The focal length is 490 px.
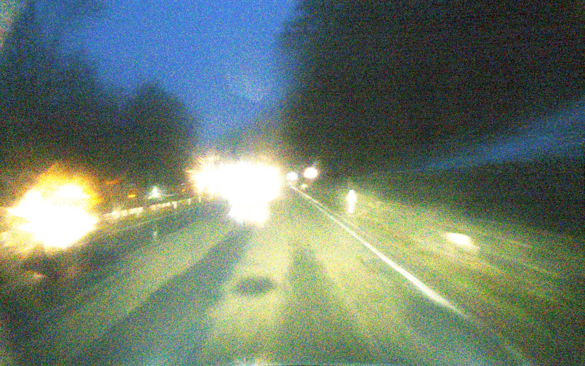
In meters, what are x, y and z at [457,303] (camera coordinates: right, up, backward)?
(2.03, -1.49, -6.25)

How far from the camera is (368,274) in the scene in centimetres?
816

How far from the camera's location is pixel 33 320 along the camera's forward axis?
5419mm

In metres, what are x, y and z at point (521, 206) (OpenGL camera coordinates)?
(3.20, -0.36, -7.02)

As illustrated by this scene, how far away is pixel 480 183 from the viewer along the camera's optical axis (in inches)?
339

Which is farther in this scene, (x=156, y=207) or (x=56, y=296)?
(x=156, y=207)

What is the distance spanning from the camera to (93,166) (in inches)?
2622

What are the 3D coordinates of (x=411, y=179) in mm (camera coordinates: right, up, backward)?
(3036, 23, -13099)

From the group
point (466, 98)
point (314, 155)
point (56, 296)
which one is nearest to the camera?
point (56, 296)

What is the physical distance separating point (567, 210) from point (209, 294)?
181 inches

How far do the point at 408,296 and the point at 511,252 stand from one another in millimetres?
1787

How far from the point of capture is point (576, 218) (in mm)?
5728

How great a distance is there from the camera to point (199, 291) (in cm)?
681

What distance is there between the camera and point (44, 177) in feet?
144

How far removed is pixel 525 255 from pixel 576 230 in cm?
112

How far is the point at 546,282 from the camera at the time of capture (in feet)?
20.2

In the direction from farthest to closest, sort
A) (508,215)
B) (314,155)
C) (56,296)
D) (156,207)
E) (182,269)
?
1. (314,155)
2. (156,207)
3. (182,269)
4. (508,215)
5. (56,296)

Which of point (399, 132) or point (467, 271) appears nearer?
point (467, 271)

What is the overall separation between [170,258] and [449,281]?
529 cm

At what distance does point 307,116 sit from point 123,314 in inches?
2169

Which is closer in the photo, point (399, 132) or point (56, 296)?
point (56, 296)

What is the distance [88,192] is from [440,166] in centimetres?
2556

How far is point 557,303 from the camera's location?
559 centimetres
